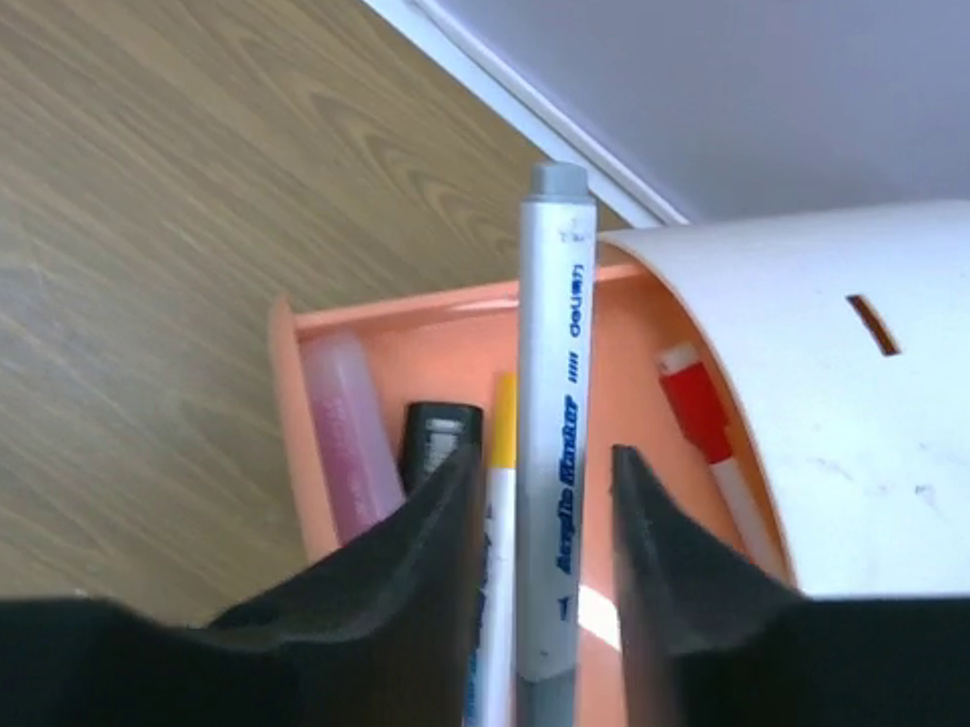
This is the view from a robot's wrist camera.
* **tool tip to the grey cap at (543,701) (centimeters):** 4.2
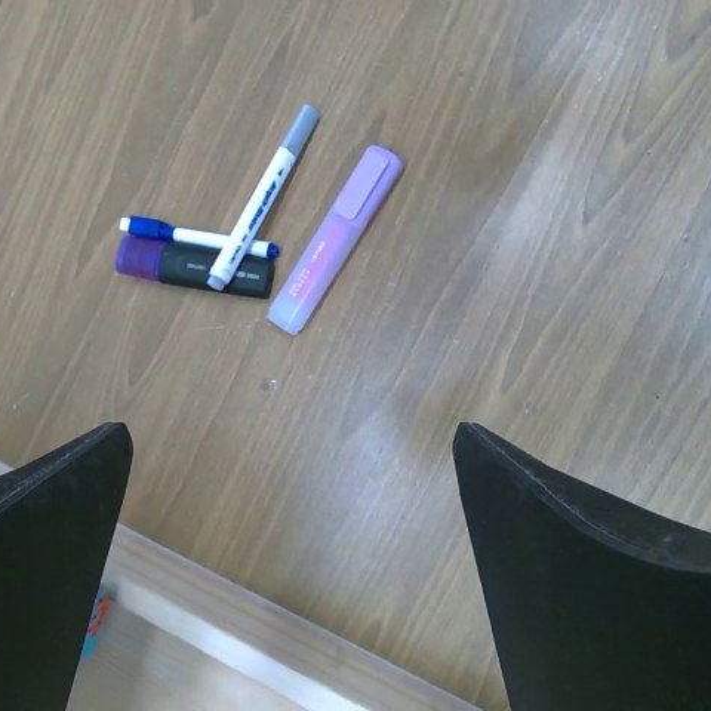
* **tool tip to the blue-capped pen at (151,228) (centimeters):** 26.8
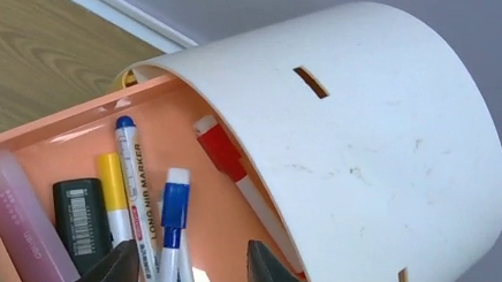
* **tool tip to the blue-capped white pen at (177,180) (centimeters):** 9.5
